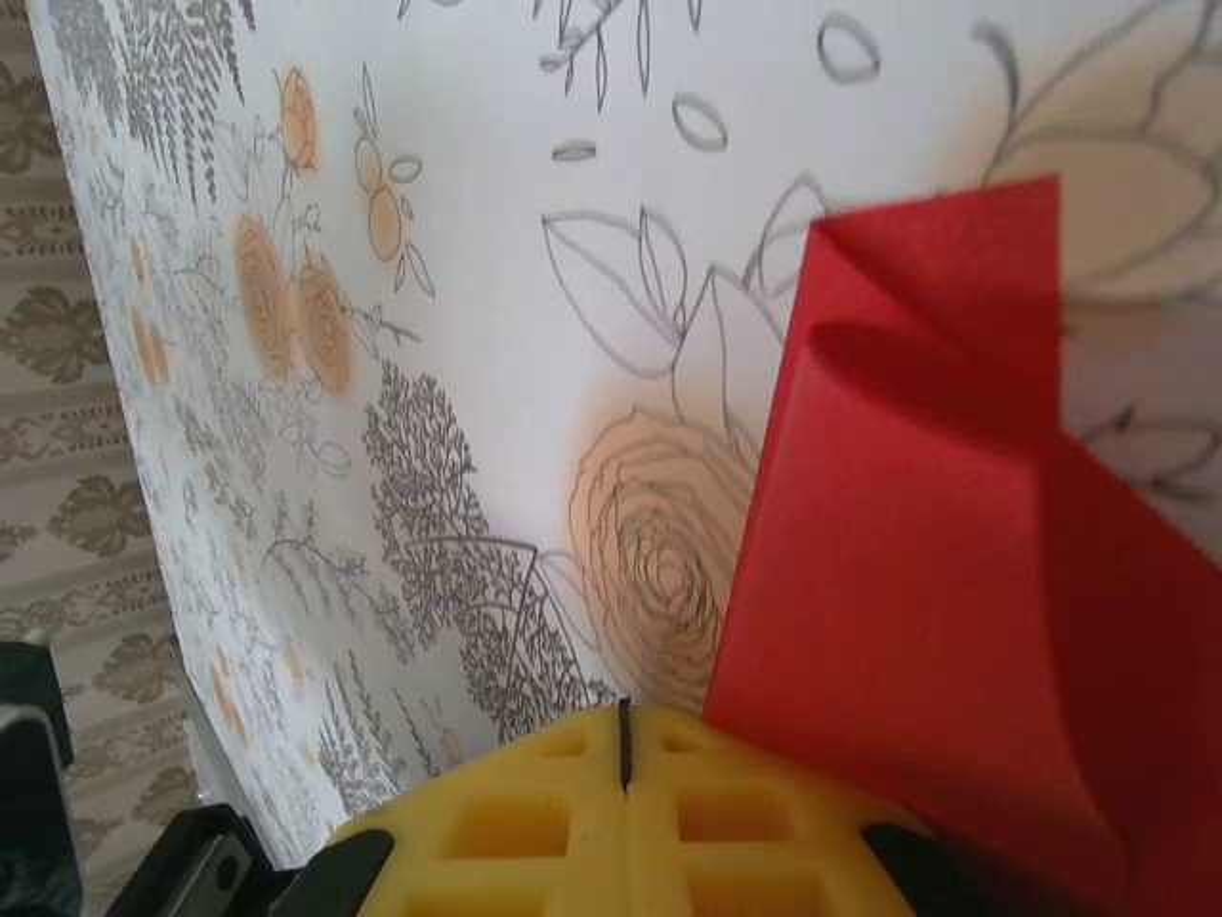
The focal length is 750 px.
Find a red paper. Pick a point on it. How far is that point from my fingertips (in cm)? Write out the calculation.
Where the fingertips would meet: at (626, 741), depth ≈ 9.3 cm
Red paper: at (969, 629), depth ≈ 5.6 cm
Forward = object depth - fingertip depth = 5.6 - 9.3 = -3.7 cm
Right of the fingertips ≈ 2.6 cm
Down from the fingertips ≈ -2.3 cm
Total distance = √(forward² + right² + down²) = √((-3.7)² + 2.6² + (-2.3)²) = 5.1 cm
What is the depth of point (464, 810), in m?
0.067
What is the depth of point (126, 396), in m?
0.448
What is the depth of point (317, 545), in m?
0.196
